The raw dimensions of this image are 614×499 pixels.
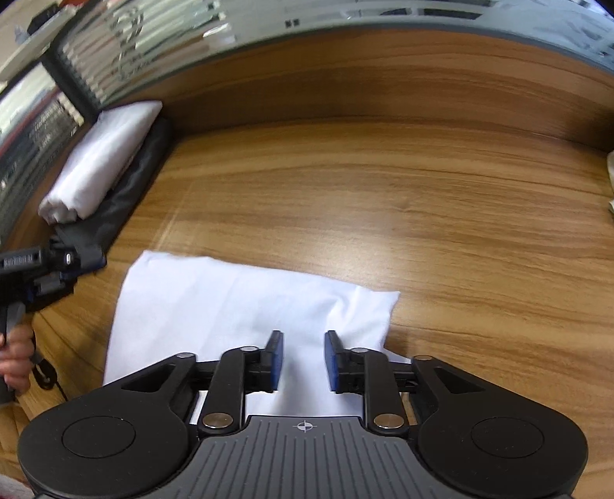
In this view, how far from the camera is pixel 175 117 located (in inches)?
17.58

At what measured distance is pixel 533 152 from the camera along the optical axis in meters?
0.271

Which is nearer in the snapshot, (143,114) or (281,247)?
(281,247)

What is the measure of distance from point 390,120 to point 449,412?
1.240ft

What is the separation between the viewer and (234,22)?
0.286 meters

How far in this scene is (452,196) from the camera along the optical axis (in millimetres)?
273

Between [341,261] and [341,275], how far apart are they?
0.048ft

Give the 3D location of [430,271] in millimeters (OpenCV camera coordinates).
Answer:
(109, 18, 241)

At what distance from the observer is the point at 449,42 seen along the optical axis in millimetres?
233

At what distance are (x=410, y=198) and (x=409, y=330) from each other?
0.449 feet

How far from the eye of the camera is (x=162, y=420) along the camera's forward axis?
0.050 meters

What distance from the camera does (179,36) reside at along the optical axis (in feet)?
1.028

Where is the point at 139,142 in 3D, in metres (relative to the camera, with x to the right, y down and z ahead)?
(-0.283, -0.186, 0.414)

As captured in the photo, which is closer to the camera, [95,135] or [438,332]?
[438,332]

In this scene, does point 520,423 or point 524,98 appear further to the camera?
point 524,98

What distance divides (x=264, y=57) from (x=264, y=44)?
0.065ft

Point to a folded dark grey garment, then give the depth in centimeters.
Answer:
[125, 198], 40.0 centimeters

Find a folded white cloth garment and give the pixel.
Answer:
[238,307]

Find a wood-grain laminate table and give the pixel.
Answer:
[424, 213]

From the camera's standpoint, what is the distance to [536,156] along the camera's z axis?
0.878 feet
